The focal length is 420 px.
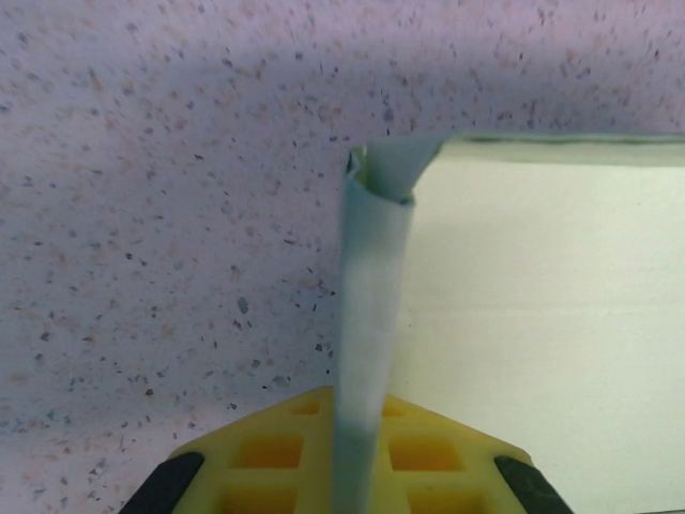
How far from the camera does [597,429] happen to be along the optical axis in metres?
0.126

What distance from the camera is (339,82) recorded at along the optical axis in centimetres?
15.2

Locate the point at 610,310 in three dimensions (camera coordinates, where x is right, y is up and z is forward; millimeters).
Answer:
(74, -15, 114)

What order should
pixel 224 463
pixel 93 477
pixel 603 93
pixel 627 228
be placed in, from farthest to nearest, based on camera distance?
pixel 603 93, pixel 93 477, pixel 627 228, pixel 224 463

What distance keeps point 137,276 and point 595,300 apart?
0.140 metres

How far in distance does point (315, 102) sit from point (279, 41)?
0.026 meters

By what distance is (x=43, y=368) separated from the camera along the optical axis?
0.134m

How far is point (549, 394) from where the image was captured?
0.119 meters

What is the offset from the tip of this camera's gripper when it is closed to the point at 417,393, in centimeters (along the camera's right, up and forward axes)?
(1.9, -0.3, 1.9)

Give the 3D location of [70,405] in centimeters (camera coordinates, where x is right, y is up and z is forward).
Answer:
(-8.8, -4.8, 13.4)

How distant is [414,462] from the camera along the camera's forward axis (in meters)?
0.070

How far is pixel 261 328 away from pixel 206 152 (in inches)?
2.52

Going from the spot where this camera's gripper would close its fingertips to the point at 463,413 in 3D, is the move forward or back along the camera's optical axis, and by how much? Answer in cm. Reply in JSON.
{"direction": "forward", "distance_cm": 2.3}

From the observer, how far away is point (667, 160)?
0.109 meters

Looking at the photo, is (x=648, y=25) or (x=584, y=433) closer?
(x=584, y=433)

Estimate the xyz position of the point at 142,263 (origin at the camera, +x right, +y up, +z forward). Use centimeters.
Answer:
(-6.7, -0.3, 14.0)

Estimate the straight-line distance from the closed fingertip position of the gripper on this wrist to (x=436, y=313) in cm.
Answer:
3.2

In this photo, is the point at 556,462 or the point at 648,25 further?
the point at 648,25

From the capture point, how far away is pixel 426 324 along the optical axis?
10.6cm

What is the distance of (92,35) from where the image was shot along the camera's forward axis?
5.73 inches

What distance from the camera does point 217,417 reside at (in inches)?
5.40

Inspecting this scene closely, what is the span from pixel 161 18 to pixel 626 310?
17.9 centimetres

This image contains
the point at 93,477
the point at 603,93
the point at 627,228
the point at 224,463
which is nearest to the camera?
the point at 224,463

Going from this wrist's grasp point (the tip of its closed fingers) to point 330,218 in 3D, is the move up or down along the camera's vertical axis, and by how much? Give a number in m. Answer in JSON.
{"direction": "up", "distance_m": 0.047}

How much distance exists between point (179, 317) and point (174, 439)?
1.56 inches

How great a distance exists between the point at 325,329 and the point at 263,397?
3.1 cm

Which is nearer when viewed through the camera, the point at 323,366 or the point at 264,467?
the point at 264,467
